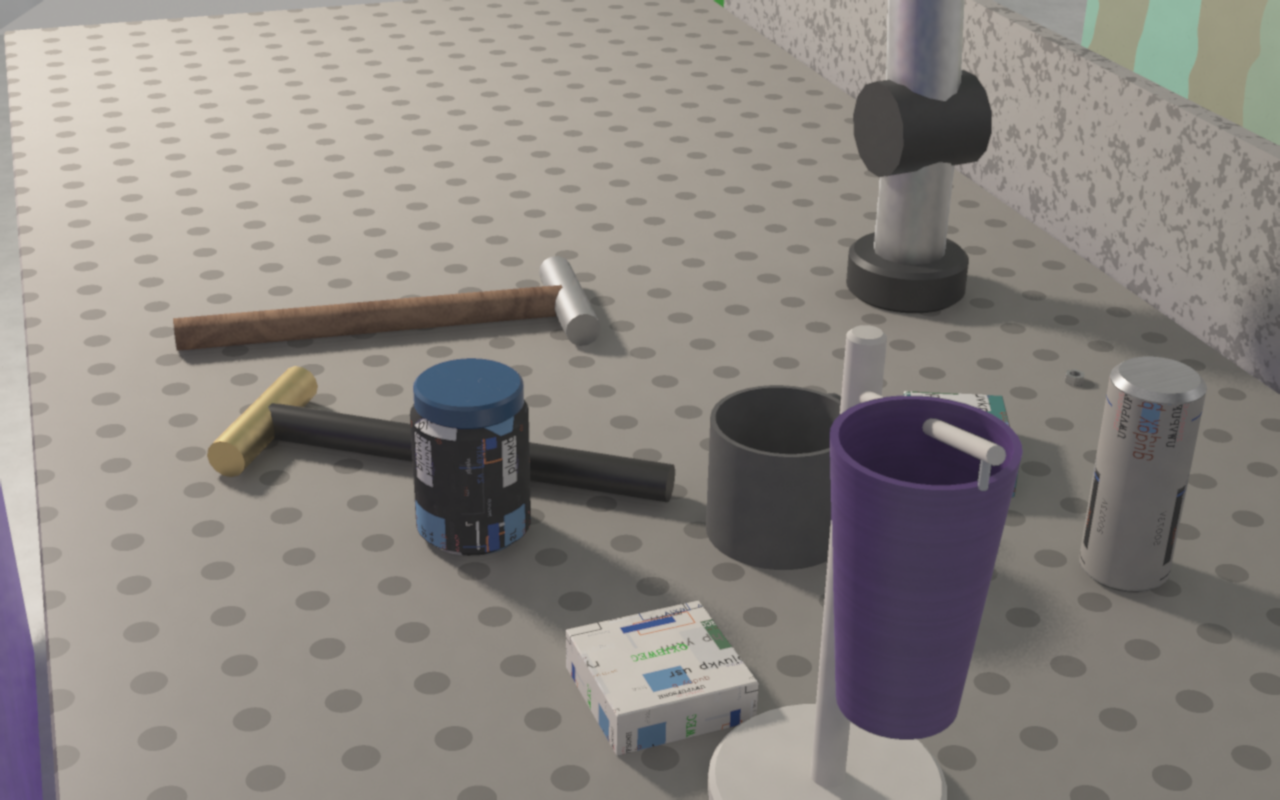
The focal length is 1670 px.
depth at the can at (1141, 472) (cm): 94.6
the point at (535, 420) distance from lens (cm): 116.1
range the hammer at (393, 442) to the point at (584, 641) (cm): 26.0
